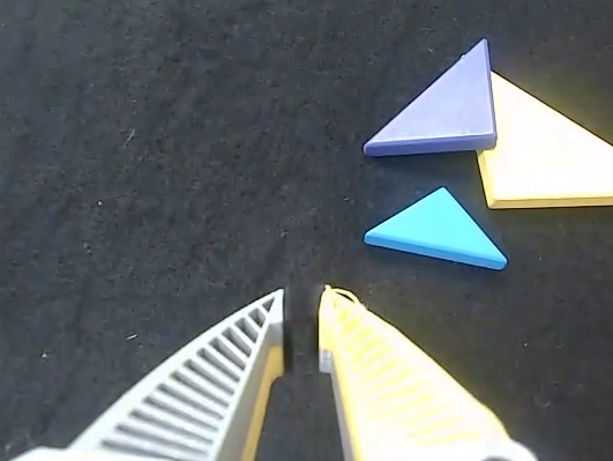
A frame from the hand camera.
1. Range to the blue triangle near (436, 229), in centimeters?
Approximately 18.1 centimetres
2. Need depth of the surface at (465, 233) from the camera. (in centimeters)
Approximately 18.0 centimetres
3. Q: distance between the blue triangle near (436, 229) and the surface at (465, 233), in centimeters?
Approximately 1.0 centimetres
4. Guess how far the surface at (307, 370) is from the lens. (in centimeters)
Approximately 16.9 centimetres
5. Compare the depth of the surface at (568, 355) and the surface at (249, 69); which is closer to the camera?
The surface at (568, 355)
6. What's the distance between the surface at (446, 165) and the surface at (350, 273), in centimeters?
Approximately 5.8 centimetres
7. Could you estimate how far the surface at (47, 195) is from the camera, in centimeters?
Approximately 19.9 centimetres
